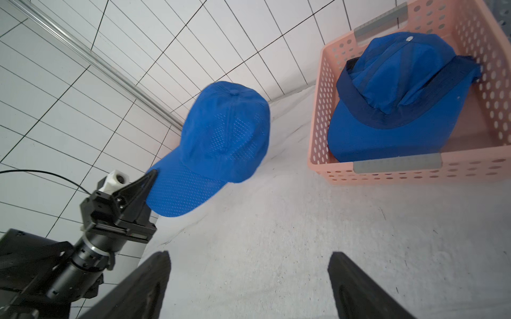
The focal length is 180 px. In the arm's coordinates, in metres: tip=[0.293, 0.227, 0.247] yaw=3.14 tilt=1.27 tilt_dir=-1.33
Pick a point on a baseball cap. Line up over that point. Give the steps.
Baseball cap: at (219, 154)
Where the gripper would land: (359, 303)
Offset right in the picture: about -0.074 m
Offset up in the picture: about 0.138 m
Picture right, in the arm's axes = (cos(yaw), sin(yaw)) = (cos(3.14), sin(3.14)) = (-1.000, 0.002)
Picture up, in the arm's axes = (-sin(yaw), cos(yaw)) = (-0.002, -1.000)
Move = offset right * picture right + offset up * picture up = -0.074 * (-1.000, 0.002) + 0.138 * (-0.002, -1.000) = (0.074, -0.138) m
Goal = tip + move = (0.293, 0.227) + (0.074, -0.138) = (0.367, 0.089) m
Length of the move = sqrt(0.074^2 + (-0.138)^2) = 0.157 m
Lined up already (within 0.02 m)? 0.157 >= 0.02, so no
